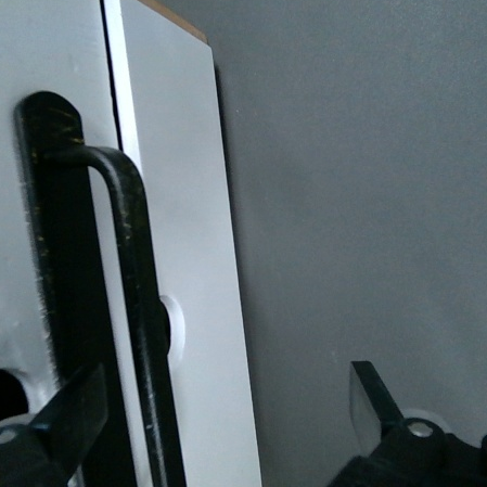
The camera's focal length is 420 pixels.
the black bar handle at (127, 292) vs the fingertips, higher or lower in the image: higher
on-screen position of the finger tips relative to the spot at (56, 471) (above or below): above
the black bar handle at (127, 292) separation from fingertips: 5.6 cm
